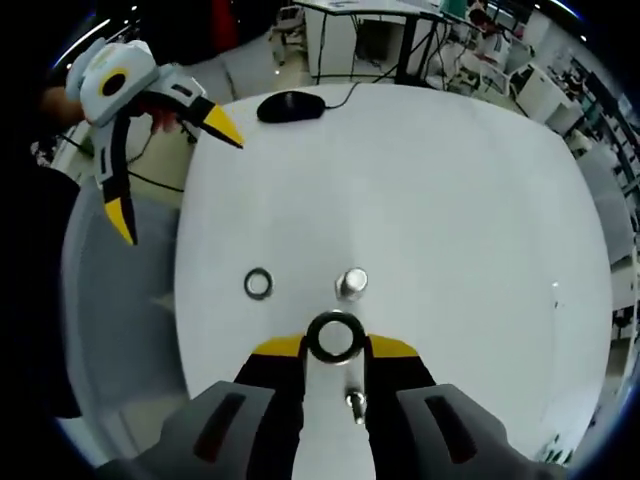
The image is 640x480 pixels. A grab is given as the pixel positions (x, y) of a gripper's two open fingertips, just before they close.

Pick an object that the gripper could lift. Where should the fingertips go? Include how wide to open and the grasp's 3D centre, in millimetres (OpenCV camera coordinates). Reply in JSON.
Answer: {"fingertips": [[335, 268], [368, 299]], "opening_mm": 40, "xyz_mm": [22, 35, 184]}

